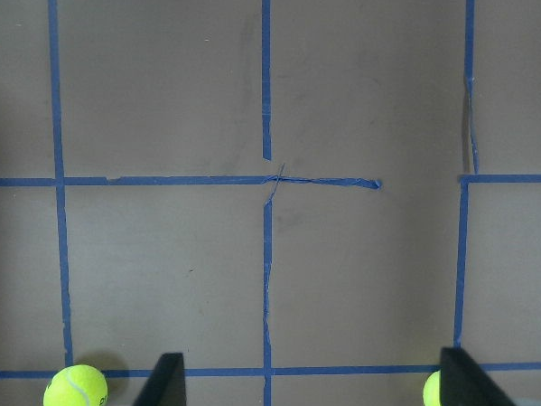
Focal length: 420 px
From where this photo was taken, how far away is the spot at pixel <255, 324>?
0.519 m
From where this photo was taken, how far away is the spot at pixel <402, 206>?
0.505 m
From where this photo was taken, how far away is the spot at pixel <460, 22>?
0.484 m
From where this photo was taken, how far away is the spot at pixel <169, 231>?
0.506 m
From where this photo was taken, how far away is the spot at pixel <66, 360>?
0.522 m
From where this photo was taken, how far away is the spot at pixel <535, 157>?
0.500 m
